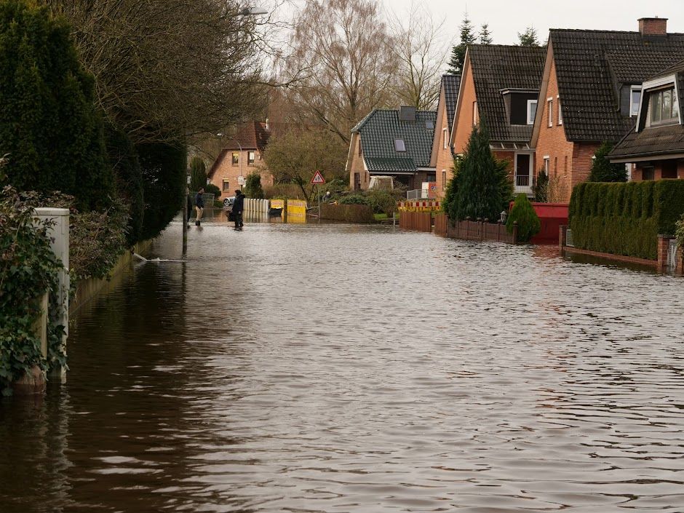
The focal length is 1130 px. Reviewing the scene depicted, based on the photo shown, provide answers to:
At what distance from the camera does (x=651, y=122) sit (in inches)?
1615

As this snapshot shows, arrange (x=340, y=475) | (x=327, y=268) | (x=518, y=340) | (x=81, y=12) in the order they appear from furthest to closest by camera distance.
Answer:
(x=327, y=268) → (x=81, y=12) → (x=518, y=340) → (x=340, y=475)

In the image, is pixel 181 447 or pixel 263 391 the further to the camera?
pixel 263 391

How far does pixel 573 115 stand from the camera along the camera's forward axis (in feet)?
171

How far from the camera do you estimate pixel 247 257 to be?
1155 inches

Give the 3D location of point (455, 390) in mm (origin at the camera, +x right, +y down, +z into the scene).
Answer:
(955, 1131, 9547)

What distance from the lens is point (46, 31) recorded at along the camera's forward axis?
16281 millimetres

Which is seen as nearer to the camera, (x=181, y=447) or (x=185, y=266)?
(x=181, y=447)

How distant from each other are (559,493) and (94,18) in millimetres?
14621

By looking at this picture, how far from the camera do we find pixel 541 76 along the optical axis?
62.2 m

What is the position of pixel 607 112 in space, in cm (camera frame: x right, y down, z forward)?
(1218, -661, 5191)

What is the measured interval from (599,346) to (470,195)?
116 feet

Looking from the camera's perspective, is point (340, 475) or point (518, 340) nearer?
point (340, 475)

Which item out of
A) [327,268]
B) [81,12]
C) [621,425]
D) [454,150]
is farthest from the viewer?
[454,150]

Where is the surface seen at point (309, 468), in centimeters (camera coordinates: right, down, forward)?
(-19, 126, 670)

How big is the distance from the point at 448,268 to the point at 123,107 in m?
8.67

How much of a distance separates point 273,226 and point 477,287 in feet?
118

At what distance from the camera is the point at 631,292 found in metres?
19.7

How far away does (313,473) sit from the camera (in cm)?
659

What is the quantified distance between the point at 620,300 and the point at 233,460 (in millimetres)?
12286

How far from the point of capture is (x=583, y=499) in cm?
606

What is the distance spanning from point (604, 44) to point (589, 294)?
124ft

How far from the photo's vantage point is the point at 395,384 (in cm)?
983
